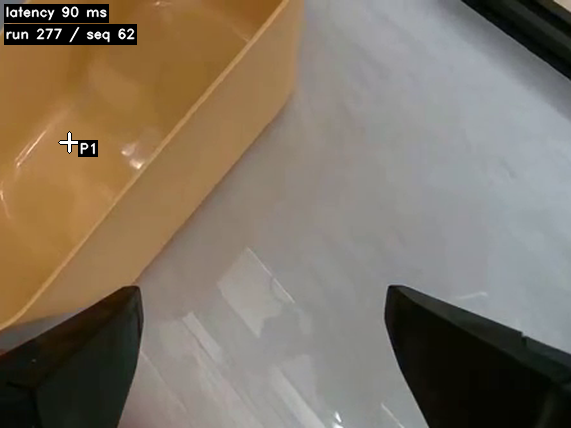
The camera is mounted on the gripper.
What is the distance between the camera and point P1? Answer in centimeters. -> 34.4 centimeters.
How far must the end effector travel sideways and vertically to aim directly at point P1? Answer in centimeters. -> Left by 14.1 centimeters, up by 0.4 centimeters.
